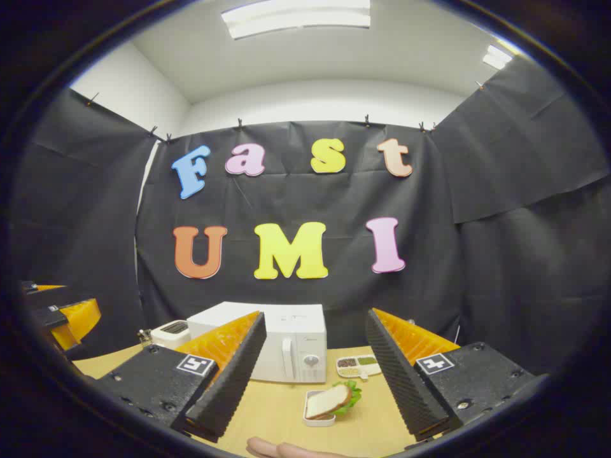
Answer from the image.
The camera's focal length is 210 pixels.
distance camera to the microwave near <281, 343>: 46 cm
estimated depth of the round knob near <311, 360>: 44 cm
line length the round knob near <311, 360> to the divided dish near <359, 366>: 24 cm
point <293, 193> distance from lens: 104 cm
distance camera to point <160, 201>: 89 cm
